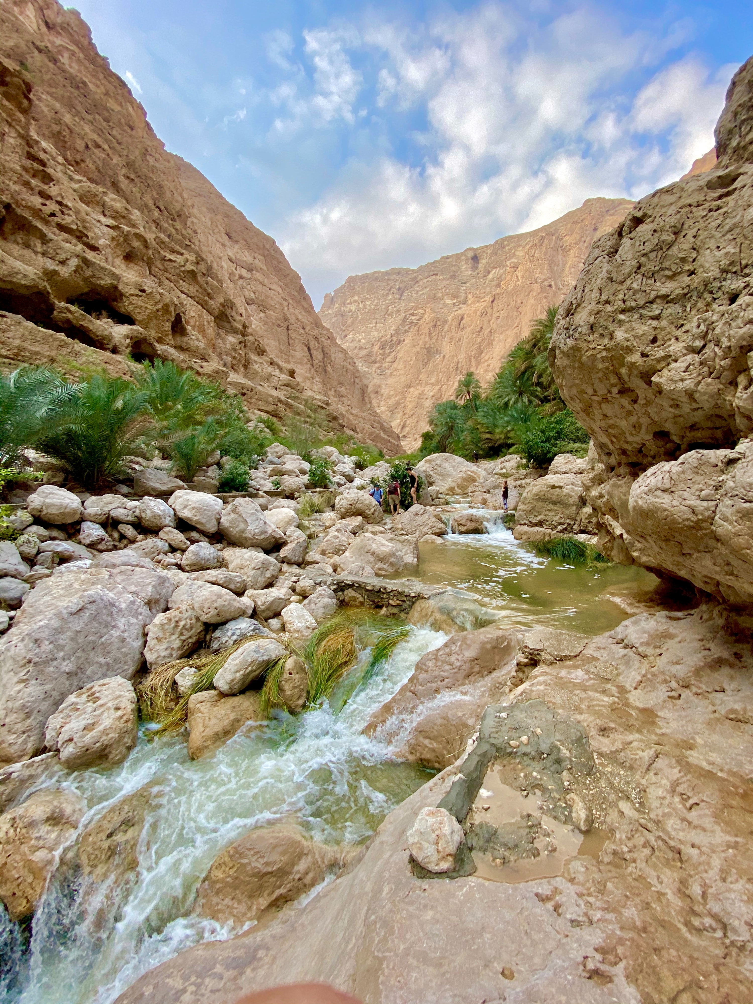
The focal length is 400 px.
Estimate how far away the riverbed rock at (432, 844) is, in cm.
159.1
